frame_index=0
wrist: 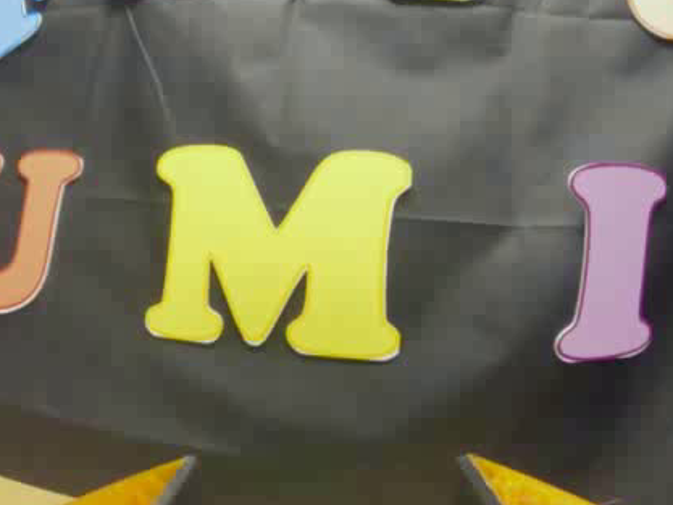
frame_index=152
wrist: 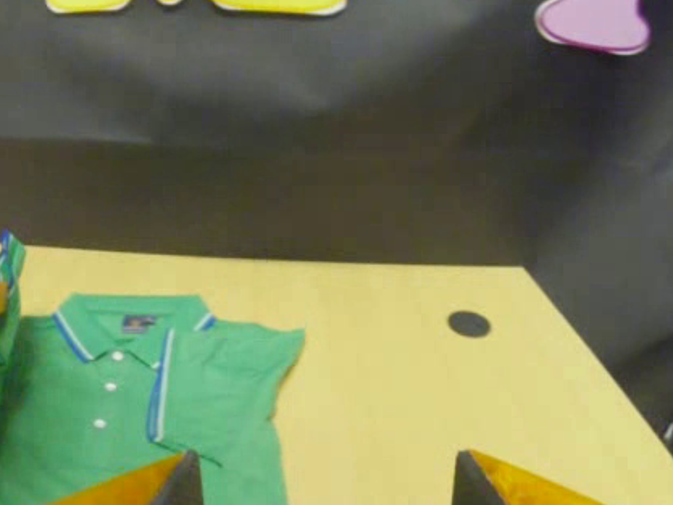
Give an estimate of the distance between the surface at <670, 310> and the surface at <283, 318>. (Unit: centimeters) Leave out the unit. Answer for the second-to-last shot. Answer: 55.9
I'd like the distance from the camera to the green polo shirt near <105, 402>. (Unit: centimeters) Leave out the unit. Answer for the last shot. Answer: 40.0
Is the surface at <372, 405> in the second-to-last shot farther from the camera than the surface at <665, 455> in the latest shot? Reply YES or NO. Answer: YES
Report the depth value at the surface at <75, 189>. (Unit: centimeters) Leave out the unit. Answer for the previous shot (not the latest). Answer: 69.8
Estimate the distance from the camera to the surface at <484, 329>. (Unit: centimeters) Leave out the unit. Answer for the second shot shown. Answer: 57.9
